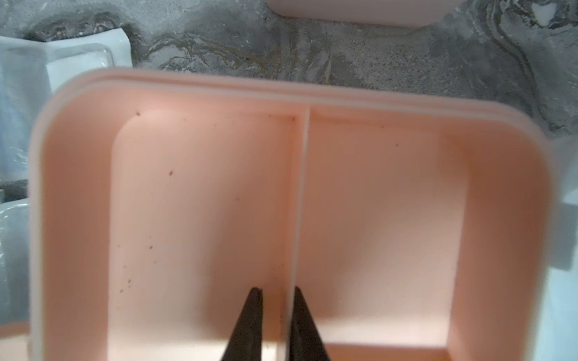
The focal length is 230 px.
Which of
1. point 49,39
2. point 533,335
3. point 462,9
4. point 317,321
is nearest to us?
point 317,321

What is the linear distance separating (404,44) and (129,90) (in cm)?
21.0

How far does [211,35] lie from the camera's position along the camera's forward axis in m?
0.18

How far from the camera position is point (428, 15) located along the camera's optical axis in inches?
6.95

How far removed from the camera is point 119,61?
175 mm

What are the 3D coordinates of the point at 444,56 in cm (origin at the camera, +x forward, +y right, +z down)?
(20.1, 13.3, -9.9)

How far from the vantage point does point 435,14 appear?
17.5 cm

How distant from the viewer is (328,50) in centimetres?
19.1

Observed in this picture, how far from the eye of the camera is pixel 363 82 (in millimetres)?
197

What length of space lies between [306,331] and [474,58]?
24.7 cm

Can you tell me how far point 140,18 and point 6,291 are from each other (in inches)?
9.36

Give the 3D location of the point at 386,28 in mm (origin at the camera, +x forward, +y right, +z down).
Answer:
(194, 81, -120)

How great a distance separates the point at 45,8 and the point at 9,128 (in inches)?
3.68

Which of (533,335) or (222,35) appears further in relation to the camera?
(222,35)

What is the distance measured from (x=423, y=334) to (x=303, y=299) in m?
0.08

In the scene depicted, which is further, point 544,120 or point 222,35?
point 544,120

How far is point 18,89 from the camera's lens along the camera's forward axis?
0.17 metres

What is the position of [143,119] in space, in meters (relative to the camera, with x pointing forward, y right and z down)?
(0.095, -0.063, -0.025)

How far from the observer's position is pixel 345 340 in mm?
125

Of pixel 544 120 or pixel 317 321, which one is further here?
pixel 544 120

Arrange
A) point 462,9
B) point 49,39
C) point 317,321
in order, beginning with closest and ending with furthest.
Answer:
point 317,321, point 49,39, point 462,9

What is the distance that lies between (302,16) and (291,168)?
143mm

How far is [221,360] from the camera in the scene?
6.2 centimetres
